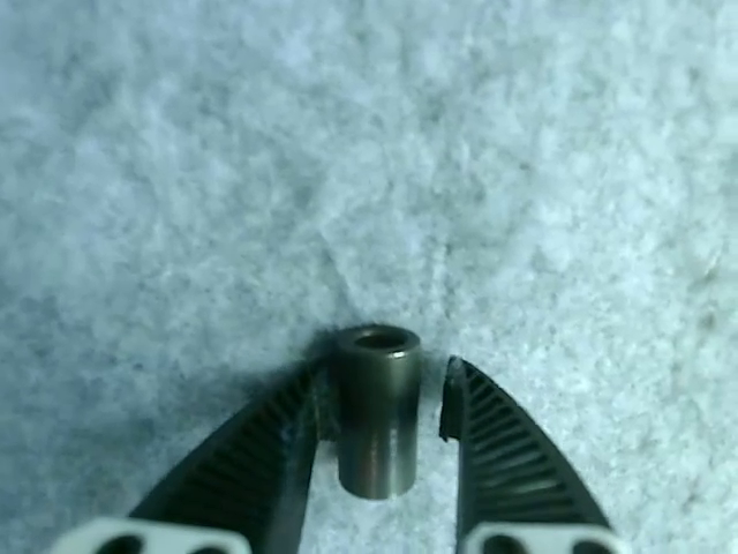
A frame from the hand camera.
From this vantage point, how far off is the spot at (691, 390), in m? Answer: 0.157 m
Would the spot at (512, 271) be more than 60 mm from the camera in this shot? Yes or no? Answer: yes
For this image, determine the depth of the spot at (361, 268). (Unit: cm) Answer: 11.5 cm
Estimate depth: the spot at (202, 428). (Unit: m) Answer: 0.113 m
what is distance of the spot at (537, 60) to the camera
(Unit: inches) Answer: 4.6 in
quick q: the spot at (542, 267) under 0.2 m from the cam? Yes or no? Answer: yes
